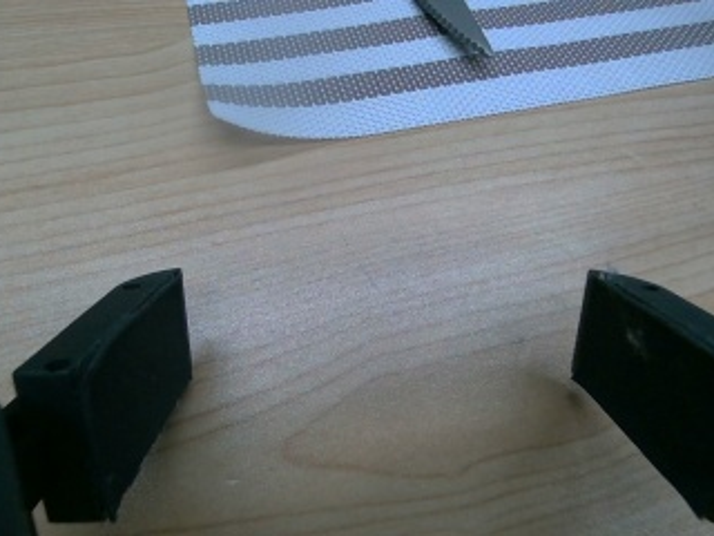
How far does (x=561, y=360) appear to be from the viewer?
111mm

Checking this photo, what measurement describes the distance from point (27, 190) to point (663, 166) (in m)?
0.175

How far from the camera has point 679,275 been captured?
125mm

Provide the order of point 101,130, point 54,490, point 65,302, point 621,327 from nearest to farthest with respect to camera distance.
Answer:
point 54,490 < point 621,327 < point 65,302 < point 101,130

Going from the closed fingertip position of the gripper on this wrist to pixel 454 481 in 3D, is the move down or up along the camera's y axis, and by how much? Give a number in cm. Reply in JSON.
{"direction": "down", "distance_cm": 3.5}

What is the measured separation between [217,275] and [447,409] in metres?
0.061

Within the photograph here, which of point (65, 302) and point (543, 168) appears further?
point (543, 168)

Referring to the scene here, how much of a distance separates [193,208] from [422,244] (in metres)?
0.060

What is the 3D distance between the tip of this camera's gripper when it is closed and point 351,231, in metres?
0.021

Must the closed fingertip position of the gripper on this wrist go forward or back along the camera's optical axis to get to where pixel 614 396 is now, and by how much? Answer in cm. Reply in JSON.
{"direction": "back", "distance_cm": 2.8}

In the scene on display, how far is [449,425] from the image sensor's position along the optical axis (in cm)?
10.2

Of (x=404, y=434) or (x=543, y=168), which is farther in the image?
(x=543, y=168)

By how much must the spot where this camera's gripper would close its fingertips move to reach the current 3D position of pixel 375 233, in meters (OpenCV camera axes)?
(0.000, -0.017, 0.010)

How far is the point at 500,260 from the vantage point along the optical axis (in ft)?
0.403

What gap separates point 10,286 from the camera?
10.9cm

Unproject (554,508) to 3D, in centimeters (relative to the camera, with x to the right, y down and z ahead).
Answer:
(3.9, 4.7, 9.6)

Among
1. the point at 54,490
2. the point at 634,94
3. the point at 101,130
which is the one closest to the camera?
the point at 54,490

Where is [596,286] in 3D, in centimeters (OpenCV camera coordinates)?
(4.3, 0.3, 8.9)

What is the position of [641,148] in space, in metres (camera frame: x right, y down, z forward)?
(0.083, -0.035, 0.145)

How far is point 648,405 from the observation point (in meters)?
0.078

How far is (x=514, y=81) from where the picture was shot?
154 mm

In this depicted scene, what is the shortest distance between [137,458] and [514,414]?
2.94 inches

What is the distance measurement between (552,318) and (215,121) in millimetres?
105

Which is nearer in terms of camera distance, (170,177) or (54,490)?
(54,490)

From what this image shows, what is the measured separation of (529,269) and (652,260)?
0.033 meters

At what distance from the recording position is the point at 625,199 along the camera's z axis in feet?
0.444

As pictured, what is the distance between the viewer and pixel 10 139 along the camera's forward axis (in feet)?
0.425
